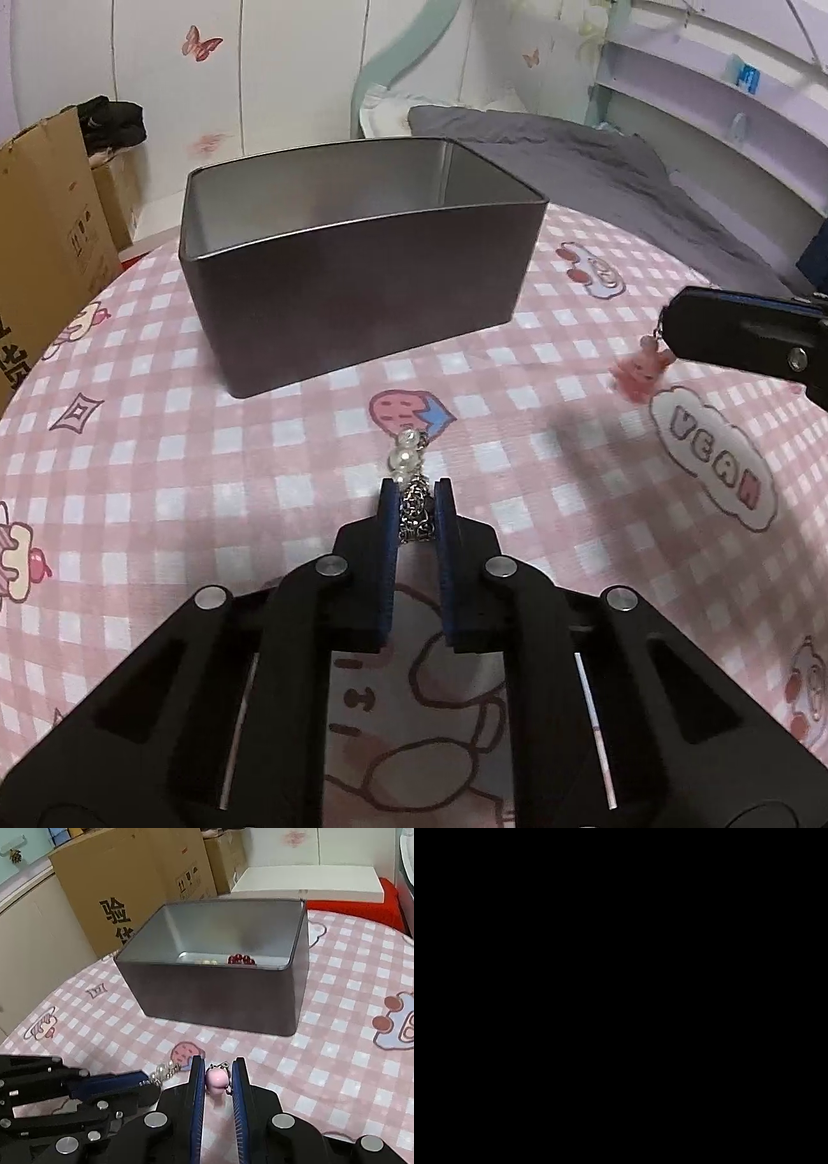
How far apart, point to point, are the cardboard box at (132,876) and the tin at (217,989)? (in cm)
71.2
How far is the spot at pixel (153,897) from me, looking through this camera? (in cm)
81.9
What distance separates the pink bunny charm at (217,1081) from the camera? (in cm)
12.5
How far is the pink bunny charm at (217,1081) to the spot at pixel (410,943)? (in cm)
26.0
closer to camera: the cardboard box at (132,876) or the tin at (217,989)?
tin
